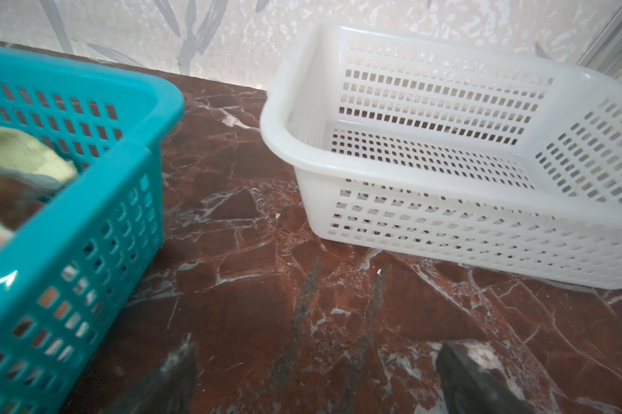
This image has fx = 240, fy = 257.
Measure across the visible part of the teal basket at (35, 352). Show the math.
True size: about 16.3 cm
Edge pixels: (81, 62), (81, 371)
Size in the image = 371 - 62 = 309 px
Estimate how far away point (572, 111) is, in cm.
29.1
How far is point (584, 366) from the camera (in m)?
0.174
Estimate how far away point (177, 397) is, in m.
0.082
